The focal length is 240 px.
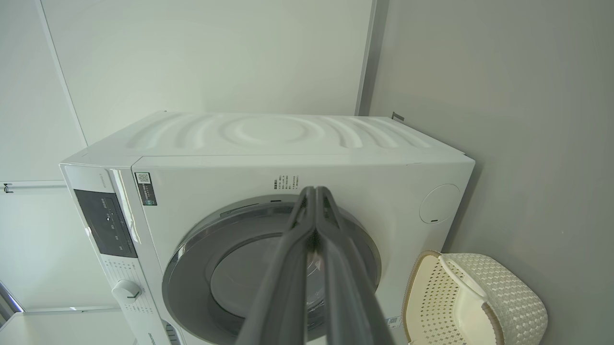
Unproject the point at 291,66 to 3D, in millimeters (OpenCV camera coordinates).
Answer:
(-53, -373, 847)

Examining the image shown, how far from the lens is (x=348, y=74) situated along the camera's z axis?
891 millimetres

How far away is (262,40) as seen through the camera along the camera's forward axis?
79.8 centimetres

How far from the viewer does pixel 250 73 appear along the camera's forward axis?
82.9cm

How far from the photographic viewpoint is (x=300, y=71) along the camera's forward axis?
0.860m

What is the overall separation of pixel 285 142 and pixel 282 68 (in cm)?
51.0

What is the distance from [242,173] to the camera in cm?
35.3

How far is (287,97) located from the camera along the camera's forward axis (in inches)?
34.83

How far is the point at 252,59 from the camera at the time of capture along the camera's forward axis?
0.813 metres

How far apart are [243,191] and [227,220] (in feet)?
0.161

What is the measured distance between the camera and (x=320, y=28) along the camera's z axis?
809 mm

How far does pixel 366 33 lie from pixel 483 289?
828mm

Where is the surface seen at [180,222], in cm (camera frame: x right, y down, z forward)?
(-19.7, 8.2, 36.8)

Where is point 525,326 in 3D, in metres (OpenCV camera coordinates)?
(0.302, 0.215, 0.306)

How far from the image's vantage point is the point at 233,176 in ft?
1.157
